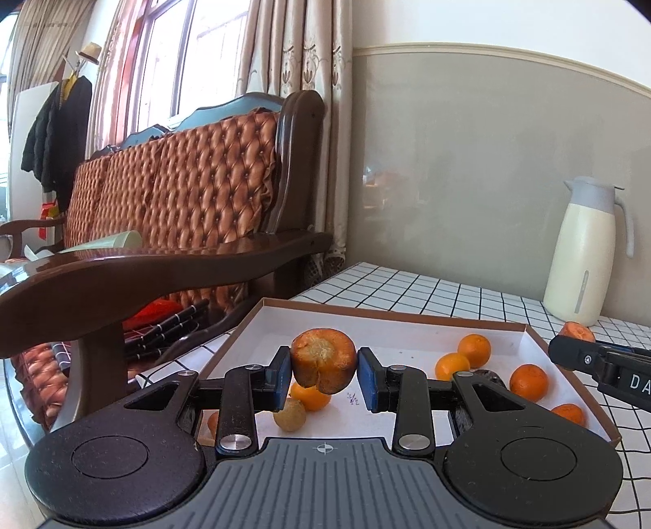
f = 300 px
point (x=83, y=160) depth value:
1336 mm.
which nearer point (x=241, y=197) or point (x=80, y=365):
Point (x=80, y=365).
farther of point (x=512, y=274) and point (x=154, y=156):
Point (x=154, y=156).
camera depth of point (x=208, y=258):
385 mm.
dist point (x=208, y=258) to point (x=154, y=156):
695 mm.
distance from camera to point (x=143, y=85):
1315 mm.
